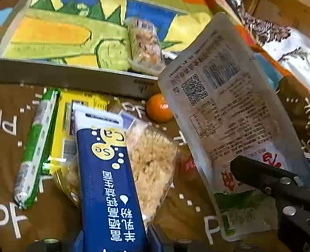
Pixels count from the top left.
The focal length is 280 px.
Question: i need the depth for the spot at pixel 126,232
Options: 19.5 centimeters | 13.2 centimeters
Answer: 13.2 centimeters

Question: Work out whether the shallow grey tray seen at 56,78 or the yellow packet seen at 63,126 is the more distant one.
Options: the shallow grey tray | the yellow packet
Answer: the shallow grey tray

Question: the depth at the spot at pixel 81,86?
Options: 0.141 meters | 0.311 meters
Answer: 0.311 meters

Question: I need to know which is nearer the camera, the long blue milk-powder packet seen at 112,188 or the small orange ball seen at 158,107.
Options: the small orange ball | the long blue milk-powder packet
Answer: the long blue milk-powder packet

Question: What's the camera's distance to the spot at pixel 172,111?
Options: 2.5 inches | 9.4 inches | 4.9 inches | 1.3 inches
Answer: 9.4 inches

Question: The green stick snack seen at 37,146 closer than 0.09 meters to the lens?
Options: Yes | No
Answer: No

